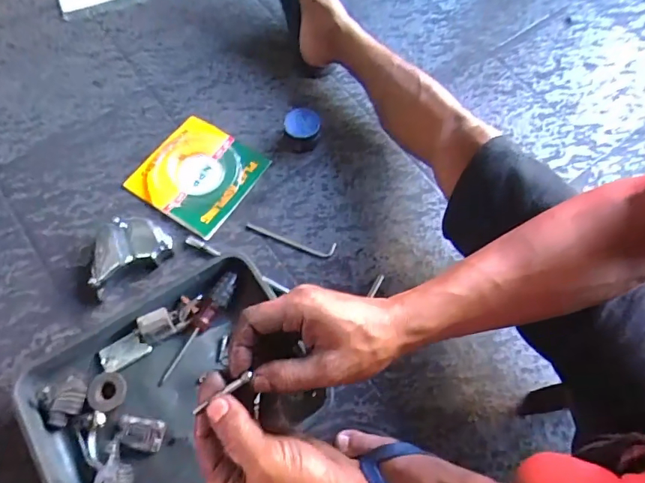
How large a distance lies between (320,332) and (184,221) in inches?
19.22

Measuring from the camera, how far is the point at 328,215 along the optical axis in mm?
765

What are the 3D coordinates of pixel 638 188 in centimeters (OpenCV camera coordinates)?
(25.0, -4.2, 36.5)

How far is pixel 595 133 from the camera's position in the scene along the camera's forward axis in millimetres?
844

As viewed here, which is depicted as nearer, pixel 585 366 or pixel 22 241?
pixel 585 366

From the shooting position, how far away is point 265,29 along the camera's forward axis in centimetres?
92.1

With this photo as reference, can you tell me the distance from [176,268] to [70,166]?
27.7 centimetres

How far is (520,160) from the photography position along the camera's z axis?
578 mm

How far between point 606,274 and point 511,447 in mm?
373

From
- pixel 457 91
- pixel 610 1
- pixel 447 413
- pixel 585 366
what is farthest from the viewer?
pixel 610 1

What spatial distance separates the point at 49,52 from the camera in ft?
2.916

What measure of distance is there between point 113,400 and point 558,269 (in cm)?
56.9

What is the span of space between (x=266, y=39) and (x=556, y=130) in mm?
574

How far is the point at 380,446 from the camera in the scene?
0.585 metres

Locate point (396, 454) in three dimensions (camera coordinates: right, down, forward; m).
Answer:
(0.092, 0.266, 0.575)

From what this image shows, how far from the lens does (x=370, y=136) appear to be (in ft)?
2.733

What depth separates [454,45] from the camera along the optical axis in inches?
36.26

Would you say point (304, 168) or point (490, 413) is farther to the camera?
point (304, 168)

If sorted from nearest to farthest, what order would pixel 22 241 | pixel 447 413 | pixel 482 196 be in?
pixel 482 196 → pixel 447 413 → pixel 22 241

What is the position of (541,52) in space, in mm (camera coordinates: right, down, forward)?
(434, -375, 917)

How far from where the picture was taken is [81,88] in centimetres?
84.7

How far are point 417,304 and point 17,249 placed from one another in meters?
0.662

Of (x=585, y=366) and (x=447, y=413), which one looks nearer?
(x=585, y=366)
